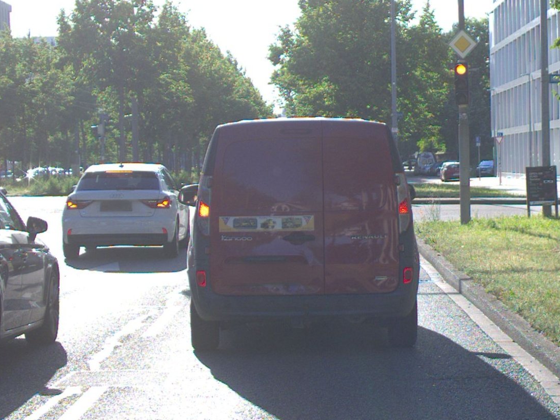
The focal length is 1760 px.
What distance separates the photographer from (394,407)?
413 inches

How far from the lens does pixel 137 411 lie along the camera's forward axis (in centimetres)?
1060

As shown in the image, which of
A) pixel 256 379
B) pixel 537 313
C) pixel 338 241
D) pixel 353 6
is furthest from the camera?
pixel 353 6

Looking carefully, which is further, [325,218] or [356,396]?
[325,218]

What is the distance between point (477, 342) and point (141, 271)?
10.2m

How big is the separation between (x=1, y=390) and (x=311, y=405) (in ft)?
7.32

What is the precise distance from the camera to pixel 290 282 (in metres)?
12.9

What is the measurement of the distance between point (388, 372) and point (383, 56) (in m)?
65.0

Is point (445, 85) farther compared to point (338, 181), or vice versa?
point (445, 85)

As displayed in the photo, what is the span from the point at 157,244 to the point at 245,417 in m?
15.9

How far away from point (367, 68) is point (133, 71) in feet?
35.1

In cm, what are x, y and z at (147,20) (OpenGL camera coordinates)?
(-588, 840, -7850)

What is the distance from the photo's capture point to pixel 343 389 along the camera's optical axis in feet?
37.2

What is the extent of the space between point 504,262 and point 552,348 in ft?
30.0

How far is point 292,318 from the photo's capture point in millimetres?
12831

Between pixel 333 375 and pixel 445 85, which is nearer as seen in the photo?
pixel 333 375

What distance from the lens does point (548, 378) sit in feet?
38.6

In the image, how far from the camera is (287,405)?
10714mm

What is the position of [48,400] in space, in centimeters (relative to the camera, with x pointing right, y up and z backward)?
(-147, -120, -1128)

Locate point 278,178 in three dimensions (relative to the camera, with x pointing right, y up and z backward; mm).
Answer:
(-13, 227, -12916)

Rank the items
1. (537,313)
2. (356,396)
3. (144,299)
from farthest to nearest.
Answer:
1. (144,299)
2. (537,313)
3. (356,396)

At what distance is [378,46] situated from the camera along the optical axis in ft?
253

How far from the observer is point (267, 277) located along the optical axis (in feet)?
42.4
